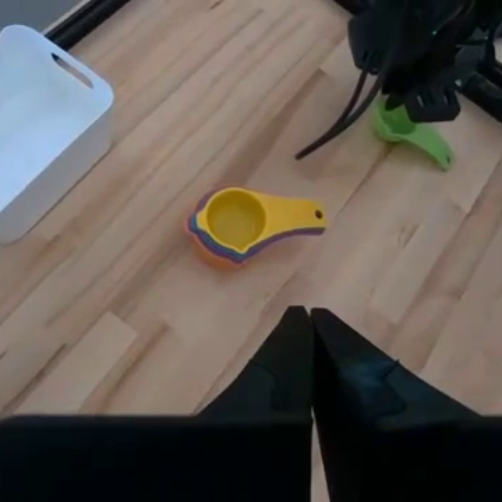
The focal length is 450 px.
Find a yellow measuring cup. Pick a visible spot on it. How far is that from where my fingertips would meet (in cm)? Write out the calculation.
Where the fingertips would meet: pixel (315, 334), depth ≈ 11.0 cm
Yellow measuring cup: pixel (244, 218), depth ≈ 47.2 cm
Ahead = object depth - fingertip depth = 47.2 - 11.0 = 36.2 cm
Right of the fingertips ≈ -4.0 cm
Down from the fingertips ≈ -5.7 cm
Straight-line distance = √(ahead² + right² + down²) = √(36.2² + (-4.0)² + (-5.7)²) = 36.9 cm
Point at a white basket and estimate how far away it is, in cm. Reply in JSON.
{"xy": [2, 147], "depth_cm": 49.6}
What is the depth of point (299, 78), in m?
0.609
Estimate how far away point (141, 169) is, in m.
0.526
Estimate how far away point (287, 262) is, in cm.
52.7
